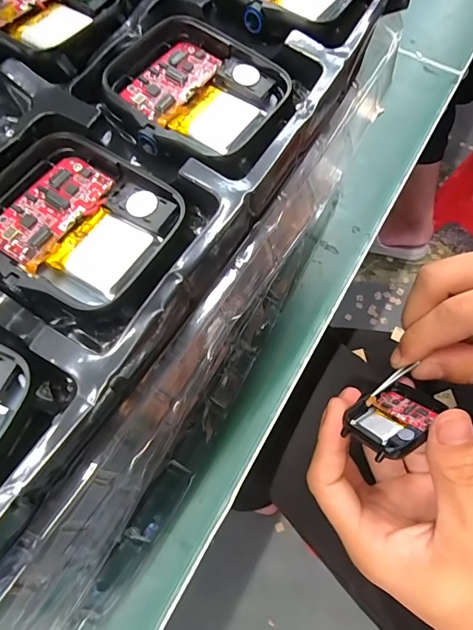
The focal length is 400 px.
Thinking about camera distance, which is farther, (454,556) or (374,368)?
(374,368)

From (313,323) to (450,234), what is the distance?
1047 millimetres

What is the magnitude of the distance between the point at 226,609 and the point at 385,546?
28.03 inches

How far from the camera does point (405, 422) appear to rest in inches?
7.78

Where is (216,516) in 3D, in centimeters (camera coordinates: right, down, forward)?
(-0.9, 8.9, 17.6)

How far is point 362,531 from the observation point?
0.193 meters

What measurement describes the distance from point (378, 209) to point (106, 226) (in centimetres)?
18.8

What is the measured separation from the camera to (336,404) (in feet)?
0.684

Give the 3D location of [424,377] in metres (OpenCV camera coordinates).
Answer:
(0.102, 0.034, 0.218)

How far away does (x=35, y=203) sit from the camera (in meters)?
0.095

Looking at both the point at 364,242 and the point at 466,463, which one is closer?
the point at 466,463

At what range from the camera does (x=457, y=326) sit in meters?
0.192

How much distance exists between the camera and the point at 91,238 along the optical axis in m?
0.094

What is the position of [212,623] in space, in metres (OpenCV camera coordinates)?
(-0.044, 0.564, 0.731)

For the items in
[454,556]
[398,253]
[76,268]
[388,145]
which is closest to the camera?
[76,268]

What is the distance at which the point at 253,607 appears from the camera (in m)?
0.745

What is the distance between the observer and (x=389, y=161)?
251mm

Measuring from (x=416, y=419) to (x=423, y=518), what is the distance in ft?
0.205

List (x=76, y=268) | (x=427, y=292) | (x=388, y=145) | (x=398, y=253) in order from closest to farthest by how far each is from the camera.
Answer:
(x=76, y=268) → (x=427, y=292) → (x=388, y=145) → (x=398, y=253)

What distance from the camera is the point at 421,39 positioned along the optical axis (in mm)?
288

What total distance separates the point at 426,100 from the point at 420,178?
722 mm

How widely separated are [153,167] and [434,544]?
19.8 cm

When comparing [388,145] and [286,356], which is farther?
[388,145]
